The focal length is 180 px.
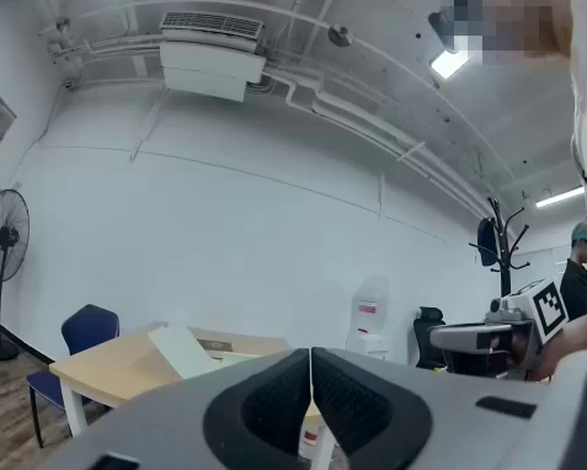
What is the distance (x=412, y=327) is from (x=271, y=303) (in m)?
1.638

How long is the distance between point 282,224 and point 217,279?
28.05 inches

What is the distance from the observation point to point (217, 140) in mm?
1691

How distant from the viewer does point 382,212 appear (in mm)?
2004

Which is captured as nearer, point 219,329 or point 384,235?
point 219,329

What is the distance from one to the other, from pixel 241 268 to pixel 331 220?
94.7 cm

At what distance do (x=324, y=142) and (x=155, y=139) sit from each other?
1.791 m

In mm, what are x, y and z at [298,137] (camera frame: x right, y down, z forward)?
(45, -1099, 1972)

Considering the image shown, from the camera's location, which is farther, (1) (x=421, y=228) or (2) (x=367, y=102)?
(1) (x=421, y=228)

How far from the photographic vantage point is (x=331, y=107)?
5.228 ft

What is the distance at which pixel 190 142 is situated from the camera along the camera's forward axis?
161.3 cm

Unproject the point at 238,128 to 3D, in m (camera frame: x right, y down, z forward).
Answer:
(-0.583, -1.117, 1.795)

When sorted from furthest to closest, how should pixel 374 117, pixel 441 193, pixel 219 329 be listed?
pixel 441 193
pixel 374 117
pixel 219 329

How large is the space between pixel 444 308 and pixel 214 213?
2977 mm

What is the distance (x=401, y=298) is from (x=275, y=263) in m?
1.437

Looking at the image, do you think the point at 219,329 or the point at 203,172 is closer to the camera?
the point at 219,329

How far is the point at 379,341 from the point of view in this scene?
1270 mm

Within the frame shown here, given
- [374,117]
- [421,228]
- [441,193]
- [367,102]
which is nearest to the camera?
[374,117]

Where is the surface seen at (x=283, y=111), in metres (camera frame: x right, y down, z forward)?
(-0.132, -1.489, 2.036)

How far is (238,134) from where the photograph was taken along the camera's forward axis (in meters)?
1.775

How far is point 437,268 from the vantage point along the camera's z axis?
205.9 cm

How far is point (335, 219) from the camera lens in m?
1.795

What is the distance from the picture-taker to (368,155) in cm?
221.5
